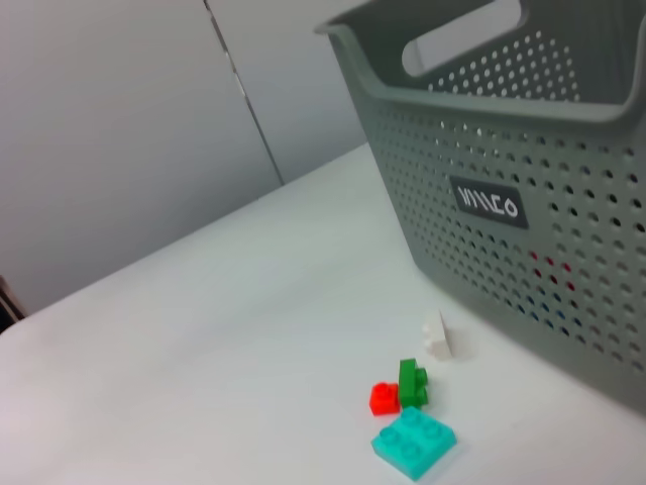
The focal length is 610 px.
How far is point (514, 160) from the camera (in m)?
0.27
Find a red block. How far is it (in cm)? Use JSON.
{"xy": [384, 398], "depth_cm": 34.5}
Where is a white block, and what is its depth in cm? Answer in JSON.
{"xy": [436, 334], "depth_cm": 37.1}
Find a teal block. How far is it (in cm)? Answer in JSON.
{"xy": [414, 441], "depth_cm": 31.1}
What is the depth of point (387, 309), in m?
0.44
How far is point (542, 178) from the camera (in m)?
0.25
